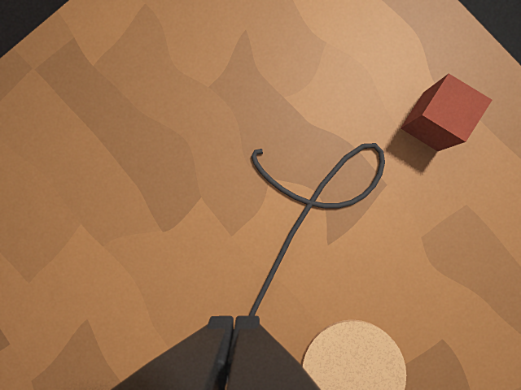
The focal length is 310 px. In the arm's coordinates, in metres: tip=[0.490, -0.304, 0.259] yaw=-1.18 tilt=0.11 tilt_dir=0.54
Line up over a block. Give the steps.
Block: pixel (446, 114)
Where the gripper would land: (253, 257)
Gap right in the image: about 0.151 m
Gap up in the image: about 0.114 m
Image right, in the arm's axes = (cos(yaw), sin(yaw)) = (cos(-1.18), sin(-1.18)) = (0.381, -0.925)
Image up, in the arm's axes = (-sin(yaw), cos(yaw)) = (0.925, 0.381)
Move = gap right * image right + gap up * image up = 0.151 * (0.381, -0.925) + 0.114 * (0.925, 0.381) = (0.163, -0.096) m
New position = tip + move = (0.490, -0.304) + (0.163, -0.096) = (0.653, -0.400) m
Distance to move = sqrt(0.163^2 + (-0.096)^2) = 0.189 m
Lined up before the move (within 0.02 m)? 0.189 >= 0.02, so no
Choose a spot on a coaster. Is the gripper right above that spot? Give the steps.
Coaster: pixel (355, 358)
Where the gripper would land: (253, 257)
Gap right in the image: about 0.086 m
Gap up in the image: about -0.085 m
Image right, in the arm's axes = (cos(yaw), sin(yaw)) = (cos(-1.18), sin(-1.18)) = (0.381, -0.925)
Image up, in the arm's axes = (-sin(yaw), cos(yaw)) = (0.925, 0.381)
Move = gap right * image right + gap up * image up = 0.086 * (0.381, -0.925) + (-0.085) * (0.925, 0.381) = (-0.046, -0.112) m
New position = tip + move = (0.490, -0.304) + (-0.046, -0.112) = (0.444, -0.416) m
Distance to move = sqrt((-0.046)^2 + (-0.112)^2) = 0.121 m
Lined up (within 0.02 m)? 0.121 >= 0.02, so no
